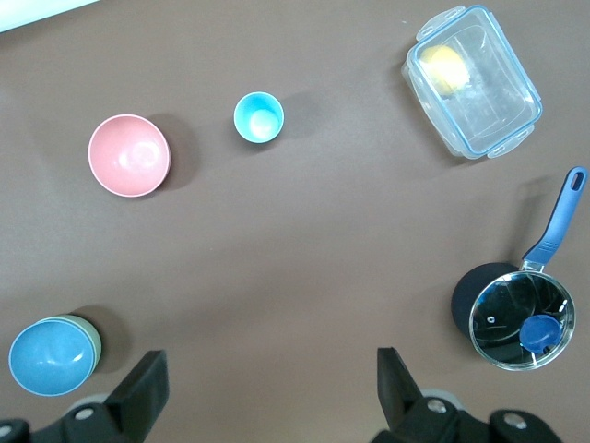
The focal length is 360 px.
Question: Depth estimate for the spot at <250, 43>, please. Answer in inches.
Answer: Around 24.1 in

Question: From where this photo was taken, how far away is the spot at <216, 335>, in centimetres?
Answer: Around 68.1 cm

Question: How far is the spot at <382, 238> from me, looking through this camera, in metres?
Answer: Around 0.651 m

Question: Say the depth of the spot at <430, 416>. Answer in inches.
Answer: Around 3.9 in

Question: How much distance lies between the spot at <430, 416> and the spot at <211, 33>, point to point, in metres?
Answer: Around 0.665 m

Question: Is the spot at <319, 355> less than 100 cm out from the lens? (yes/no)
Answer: Yes

